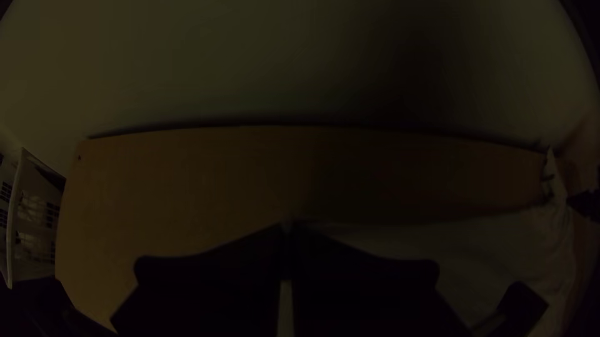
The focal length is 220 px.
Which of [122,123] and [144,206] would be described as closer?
[144,206]

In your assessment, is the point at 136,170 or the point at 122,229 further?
the point at 136,170

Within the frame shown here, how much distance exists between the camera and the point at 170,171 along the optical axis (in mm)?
169

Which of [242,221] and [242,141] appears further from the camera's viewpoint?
[242,141]

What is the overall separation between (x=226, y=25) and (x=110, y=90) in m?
0.14

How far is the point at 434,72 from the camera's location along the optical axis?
0.444ft

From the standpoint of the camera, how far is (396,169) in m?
0.15

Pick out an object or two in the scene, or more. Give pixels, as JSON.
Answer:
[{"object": "shirt", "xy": [500, 249]}]

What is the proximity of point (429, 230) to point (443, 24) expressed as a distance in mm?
155

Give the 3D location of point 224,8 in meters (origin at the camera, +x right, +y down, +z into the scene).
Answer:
(-0.038, -0.102, 0.102)

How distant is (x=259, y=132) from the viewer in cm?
18.0

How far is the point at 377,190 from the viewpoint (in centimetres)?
14.9

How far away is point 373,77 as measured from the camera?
0.15 meters

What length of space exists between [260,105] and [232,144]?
4.4 centimetres

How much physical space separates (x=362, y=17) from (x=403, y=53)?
1.78 inches

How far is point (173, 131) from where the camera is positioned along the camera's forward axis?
0.19 metres

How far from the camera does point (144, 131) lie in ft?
0.66

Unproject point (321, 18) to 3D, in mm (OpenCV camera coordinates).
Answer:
(22, -97, 110)
